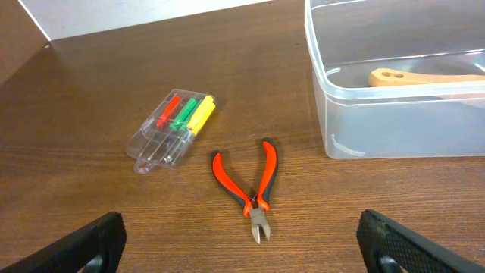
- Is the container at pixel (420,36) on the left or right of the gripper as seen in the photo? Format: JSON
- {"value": "right"}
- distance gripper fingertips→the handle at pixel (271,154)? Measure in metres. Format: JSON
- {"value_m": 0.162}
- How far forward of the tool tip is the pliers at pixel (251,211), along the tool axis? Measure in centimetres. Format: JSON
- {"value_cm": 9.8}
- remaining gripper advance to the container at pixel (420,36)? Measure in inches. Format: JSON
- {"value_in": 10.4}
